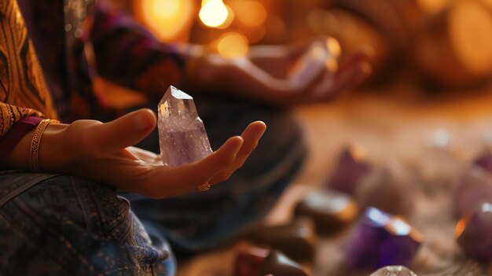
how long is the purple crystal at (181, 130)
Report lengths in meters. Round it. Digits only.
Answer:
0.07
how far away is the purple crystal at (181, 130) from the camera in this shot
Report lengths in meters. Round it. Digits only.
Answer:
0.79
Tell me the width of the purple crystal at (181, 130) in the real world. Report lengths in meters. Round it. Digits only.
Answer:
0.04
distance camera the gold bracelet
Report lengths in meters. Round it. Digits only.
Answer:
0.79
